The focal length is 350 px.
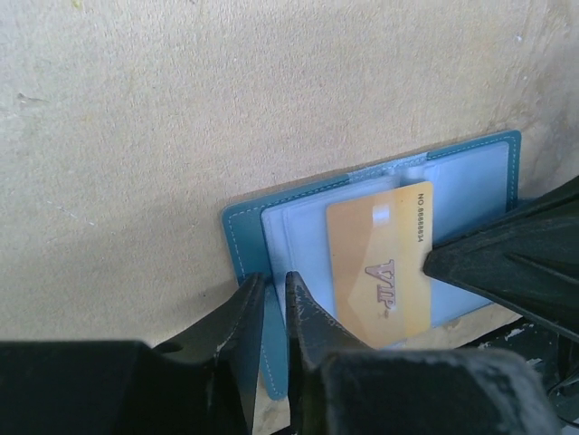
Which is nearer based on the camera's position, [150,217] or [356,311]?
[150,217]

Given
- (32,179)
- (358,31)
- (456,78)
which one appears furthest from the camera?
(456,78)

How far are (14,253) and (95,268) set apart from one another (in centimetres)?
2.6

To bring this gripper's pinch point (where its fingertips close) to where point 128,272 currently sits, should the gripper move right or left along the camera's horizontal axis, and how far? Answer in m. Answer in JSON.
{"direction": "left", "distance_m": 0.057}

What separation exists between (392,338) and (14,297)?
6.79 inches

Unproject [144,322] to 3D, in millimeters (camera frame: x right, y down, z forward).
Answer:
(-63, 42, 146)

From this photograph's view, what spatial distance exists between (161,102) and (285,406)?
0.161m

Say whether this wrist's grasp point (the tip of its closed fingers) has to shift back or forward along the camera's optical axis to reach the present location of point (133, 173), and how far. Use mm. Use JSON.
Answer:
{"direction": "back", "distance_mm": 20}

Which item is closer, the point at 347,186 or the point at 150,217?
the point at 150,217

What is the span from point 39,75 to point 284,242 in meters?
0.104

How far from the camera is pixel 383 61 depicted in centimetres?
14.9

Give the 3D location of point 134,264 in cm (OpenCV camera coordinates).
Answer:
(-6.3, 1.7, 13.8)

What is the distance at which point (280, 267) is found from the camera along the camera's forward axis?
15.6 centimetres

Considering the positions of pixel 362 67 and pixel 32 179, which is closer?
pixel 32 179

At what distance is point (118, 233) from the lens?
0.133 meters

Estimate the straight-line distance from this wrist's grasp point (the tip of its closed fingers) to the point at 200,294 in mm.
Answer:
33

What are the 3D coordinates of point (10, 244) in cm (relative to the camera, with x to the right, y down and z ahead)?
(-9.9, 0.8, 12.1)

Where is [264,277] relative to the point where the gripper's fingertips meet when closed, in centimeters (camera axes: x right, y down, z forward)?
(-0.5, 0.0, 0.7)

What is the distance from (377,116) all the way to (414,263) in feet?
0.246

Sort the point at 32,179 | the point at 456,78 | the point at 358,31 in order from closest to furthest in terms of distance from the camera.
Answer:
the point at 32,179, the point at 358,31, the point at 456,78

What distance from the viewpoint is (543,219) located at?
14.5 cm

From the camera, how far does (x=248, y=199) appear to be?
0.146 meters

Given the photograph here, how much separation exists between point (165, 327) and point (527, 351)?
0.249m

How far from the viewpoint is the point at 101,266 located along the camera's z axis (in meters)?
0.134

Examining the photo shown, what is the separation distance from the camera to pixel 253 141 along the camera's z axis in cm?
14.0

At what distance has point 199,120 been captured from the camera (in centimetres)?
13.1

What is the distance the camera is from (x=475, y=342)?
23.0cm
